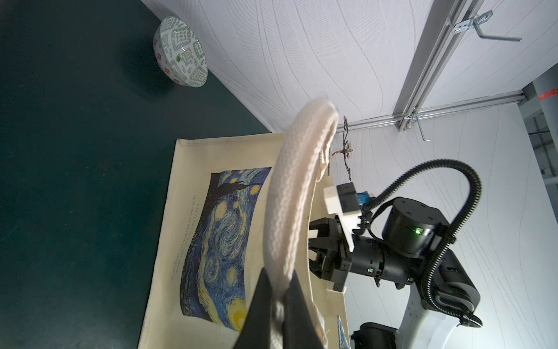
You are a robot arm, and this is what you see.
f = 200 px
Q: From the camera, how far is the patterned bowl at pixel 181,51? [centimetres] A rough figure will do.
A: 41 centimetres
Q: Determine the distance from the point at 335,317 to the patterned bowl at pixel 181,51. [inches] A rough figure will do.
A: 21 inches
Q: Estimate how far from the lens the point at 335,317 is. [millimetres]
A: 305 millimetres
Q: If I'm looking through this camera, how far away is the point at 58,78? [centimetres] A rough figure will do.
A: 24 centimetres
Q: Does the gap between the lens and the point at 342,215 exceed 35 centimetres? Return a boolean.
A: False
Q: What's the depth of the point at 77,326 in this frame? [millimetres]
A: 236 millimetres
